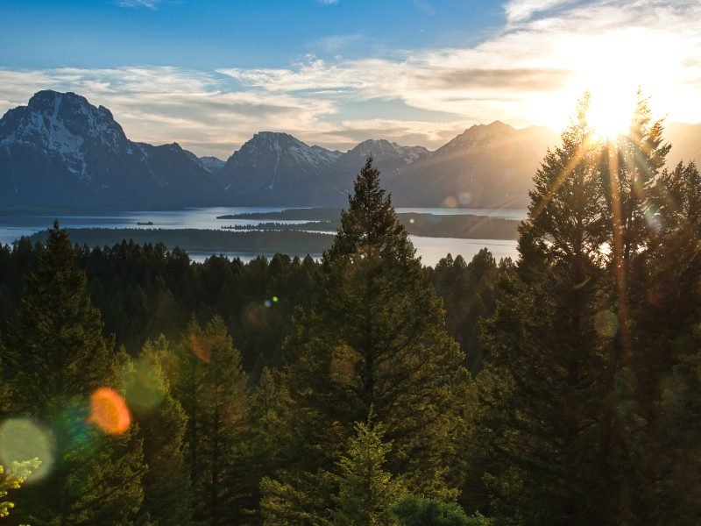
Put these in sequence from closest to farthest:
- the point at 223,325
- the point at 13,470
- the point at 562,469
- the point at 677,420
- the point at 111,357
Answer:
1. the point at 13,470
2. the point at 677,420
3. the point at 562,469
4. the point at 111,357
5. the point at 223,325

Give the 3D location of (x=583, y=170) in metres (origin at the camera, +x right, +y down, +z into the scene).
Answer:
(6.80, -2.70, 16.69)

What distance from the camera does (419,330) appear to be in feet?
58.9

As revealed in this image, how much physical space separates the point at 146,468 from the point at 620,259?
17.9 metres

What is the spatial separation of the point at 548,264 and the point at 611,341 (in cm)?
273

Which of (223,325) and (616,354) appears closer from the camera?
(616,354)

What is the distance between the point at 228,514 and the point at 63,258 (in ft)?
52.9

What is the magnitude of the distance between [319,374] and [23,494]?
11189 mm

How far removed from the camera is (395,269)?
1809 centimetres

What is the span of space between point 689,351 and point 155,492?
20.5 metres

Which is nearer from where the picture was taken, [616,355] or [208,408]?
[616,355]

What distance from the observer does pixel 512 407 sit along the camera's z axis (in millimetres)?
16531

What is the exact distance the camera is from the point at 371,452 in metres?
14.1

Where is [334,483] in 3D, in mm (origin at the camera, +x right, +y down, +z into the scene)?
(-486, 6607, 17109)

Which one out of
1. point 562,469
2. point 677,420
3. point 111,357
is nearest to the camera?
point 677,420

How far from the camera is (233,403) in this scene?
28.0 metres

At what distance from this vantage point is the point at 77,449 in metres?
19.6

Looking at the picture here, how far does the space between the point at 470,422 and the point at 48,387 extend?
14890mm

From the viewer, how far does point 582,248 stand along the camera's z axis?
16562 mm

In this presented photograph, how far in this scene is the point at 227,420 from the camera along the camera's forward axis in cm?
2802

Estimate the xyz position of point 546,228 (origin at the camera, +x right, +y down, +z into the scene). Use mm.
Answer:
(5753, -1017, 16766)

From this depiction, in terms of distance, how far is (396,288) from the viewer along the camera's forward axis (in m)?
18.0

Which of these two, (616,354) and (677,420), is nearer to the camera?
(677,420)
